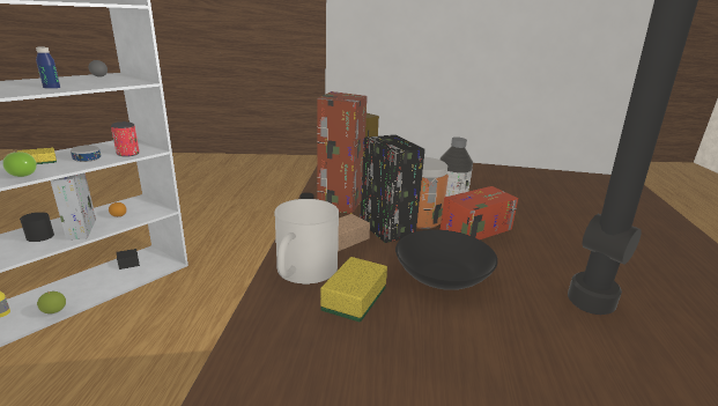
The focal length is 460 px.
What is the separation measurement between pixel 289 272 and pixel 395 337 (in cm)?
17.8

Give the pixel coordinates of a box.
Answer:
(479, 212)

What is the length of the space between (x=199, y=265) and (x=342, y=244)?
57.81 inches

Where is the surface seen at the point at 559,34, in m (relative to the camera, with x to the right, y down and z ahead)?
(0.503, -0.424, 1.138)

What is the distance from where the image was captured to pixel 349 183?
2.874 ft

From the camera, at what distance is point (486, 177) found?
1131 mm

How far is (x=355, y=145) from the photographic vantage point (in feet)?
2.79

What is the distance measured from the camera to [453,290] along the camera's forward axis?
67.0 centimetres

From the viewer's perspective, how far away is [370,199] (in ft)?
2.68

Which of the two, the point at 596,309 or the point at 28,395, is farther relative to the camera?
the point at 28,395

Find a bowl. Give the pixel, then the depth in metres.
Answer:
(445,258), 0.745 metres

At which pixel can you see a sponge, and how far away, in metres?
(354,288), 0.602 metres

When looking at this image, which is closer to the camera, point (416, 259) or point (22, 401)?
point (416, 259)

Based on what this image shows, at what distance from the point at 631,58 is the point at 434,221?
2.462ft

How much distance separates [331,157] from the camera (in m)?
0.87

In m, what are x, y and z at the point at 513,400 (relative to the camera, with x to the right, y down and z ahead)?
(0.169, 0.216, 0.479)

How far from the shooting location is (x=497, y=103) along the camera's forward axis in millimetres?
1222

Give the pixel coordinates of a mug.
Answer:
[306,241]

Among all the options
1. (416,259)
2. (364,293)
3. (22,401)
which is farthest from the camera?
(22,401)

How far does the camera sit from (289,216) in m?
0.72

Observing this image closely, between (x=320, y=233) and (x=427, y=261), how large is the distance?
19.2cm
